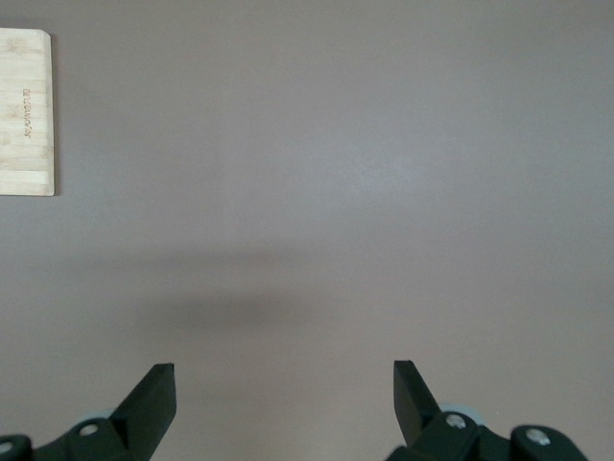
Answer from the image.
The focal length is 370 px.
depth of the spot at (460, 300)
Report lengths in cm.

58.1 cm

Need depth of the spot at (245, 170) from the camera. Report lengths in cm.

56.5 cm

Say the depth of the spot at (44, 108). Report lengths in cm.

54.5 cm

